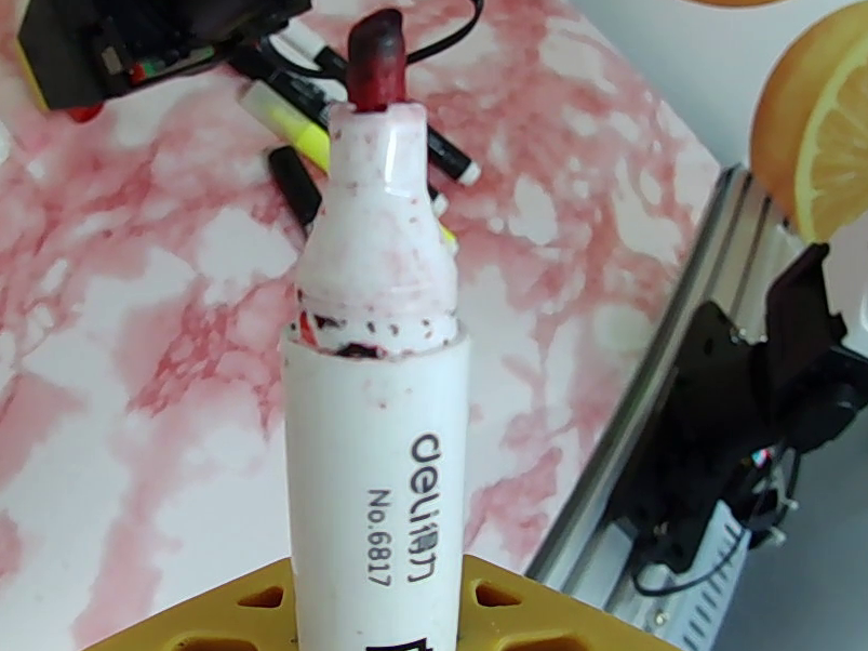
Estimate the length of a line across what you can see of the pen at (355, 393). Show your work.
Actual size ≈ 1.5 cm
Endpoints: (284, 393), (467, 393)
Apparent size = 467 − 284 = 183 px
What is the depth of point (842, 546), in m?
0.433
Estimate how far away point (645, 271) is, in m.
0.466
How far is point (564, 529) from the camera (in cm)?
33.5
